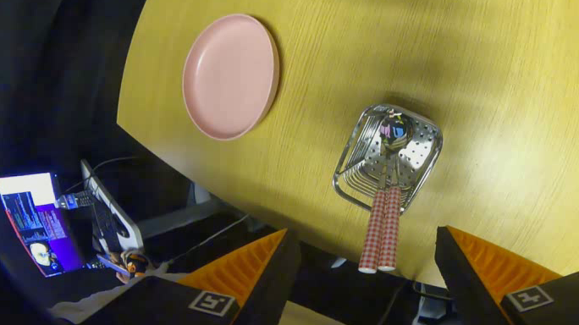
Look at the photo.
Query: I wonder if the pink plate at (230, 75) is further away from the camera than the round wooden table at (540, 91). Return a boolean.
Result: true
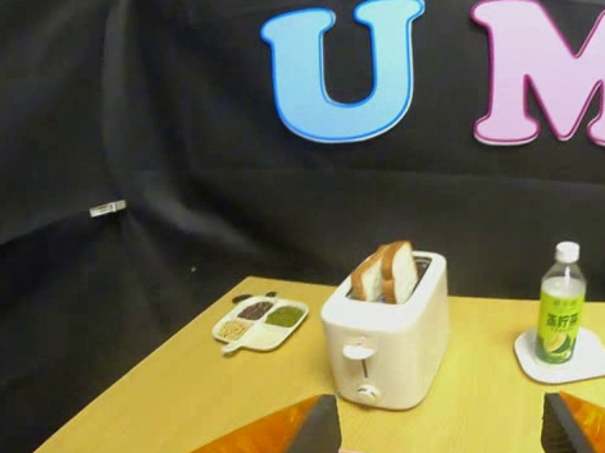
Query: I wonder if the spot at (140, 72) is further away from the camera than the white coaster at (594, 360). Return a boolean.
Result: true
